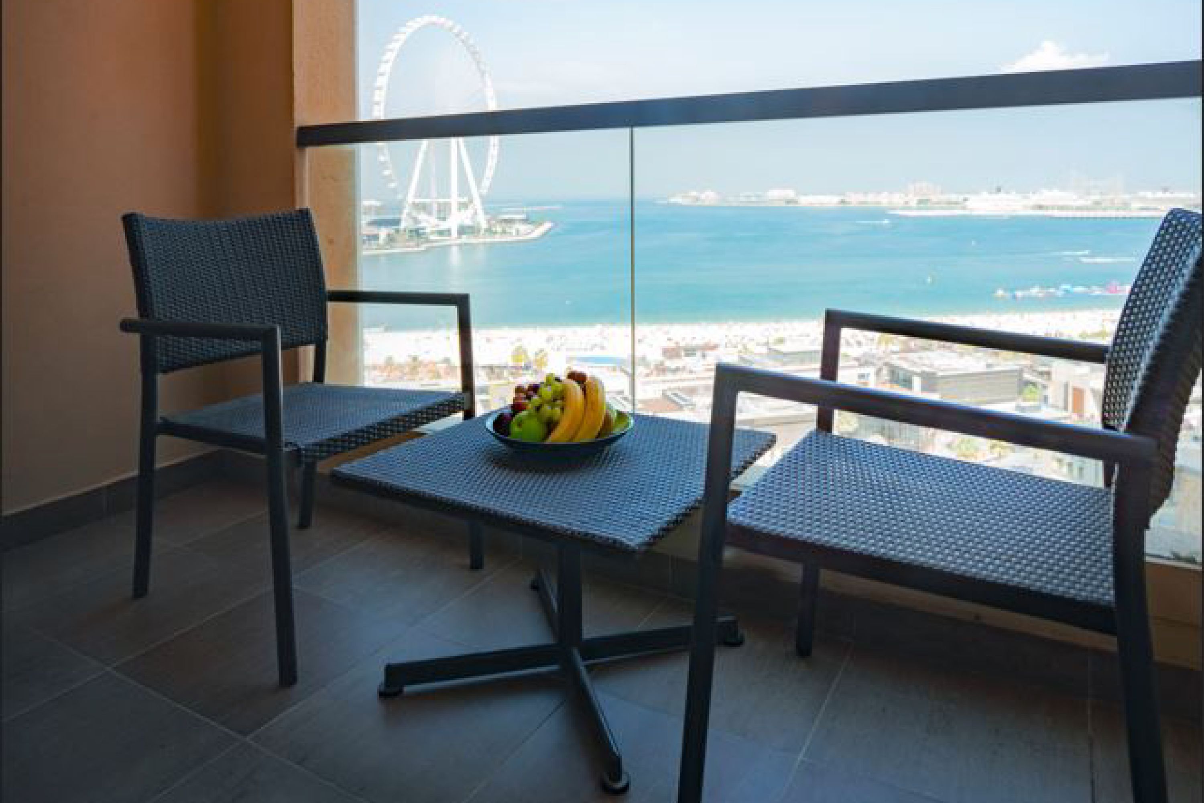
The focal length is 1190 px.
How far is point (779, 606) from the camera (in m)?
2.25
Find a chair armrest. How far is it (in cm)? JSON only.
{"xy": [928, 414], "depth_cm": 142.1}
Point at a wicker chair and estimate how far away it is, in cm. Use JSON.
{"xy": [261, 318], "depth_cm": 245.3}
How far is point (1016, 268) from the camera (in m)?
2.01
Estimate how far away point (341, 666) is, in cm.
207.7
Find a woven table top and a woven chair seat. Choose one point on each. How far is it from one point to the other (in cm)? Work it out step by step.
Woven table top: pixel (558, 491), depth ≈ 174.3 cm
Woven chair seat: pixel (934, 518), depth ≈ 159.8 cm
Offset across the image ≈ 51.2 cm
Depth offset = 174.3 - 159.8 = 14.5 cm
Distance = √(offset across the image² + depth offset²) = √(51.2² + 14.5²) = 53.2 cm
